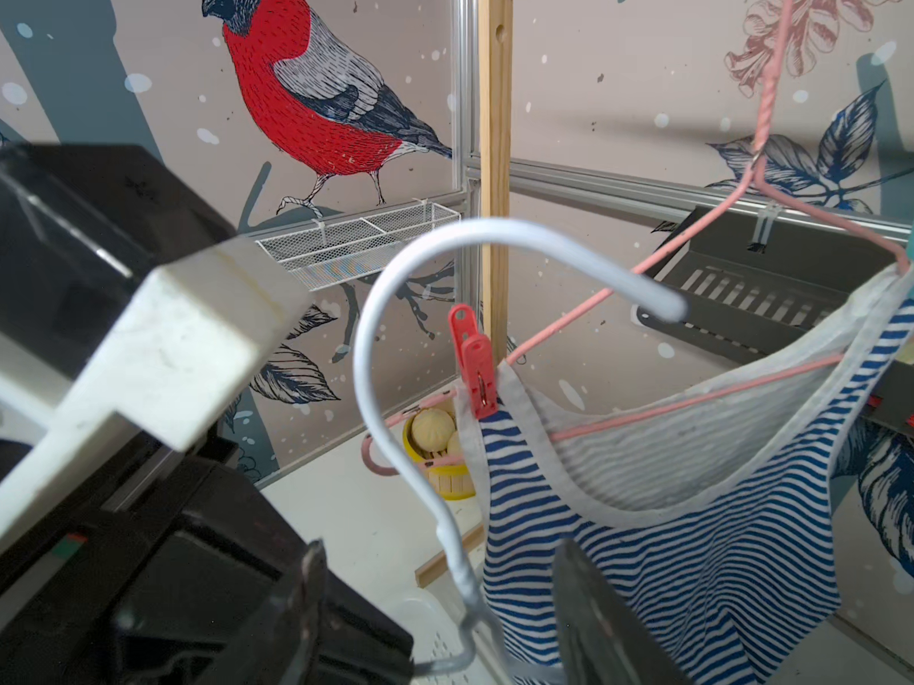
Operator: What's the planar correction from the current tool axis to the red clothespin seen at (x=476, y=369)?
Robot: Right by 0.6 in, then up by 0.0 in.
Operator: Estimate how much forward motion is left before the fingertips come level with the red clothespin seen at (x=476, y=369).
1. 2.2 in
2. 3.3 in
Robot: 2
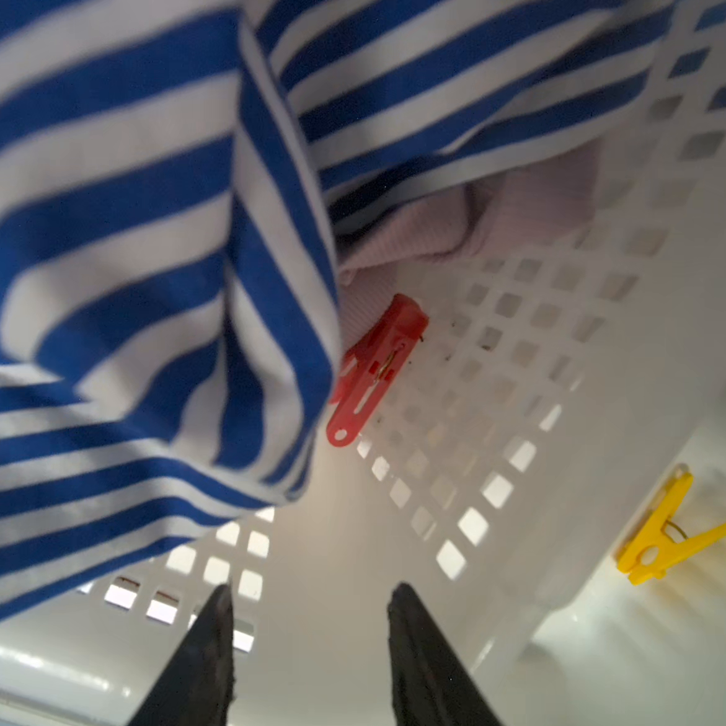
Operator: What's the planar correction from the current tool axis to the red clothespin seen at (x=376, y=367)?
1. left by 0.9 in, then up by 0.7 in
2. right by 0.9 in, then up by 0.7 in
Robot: 2
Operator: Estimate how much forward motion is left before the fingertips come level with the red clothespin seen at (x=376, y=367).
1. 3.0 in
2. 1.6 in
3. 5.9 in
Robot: 1
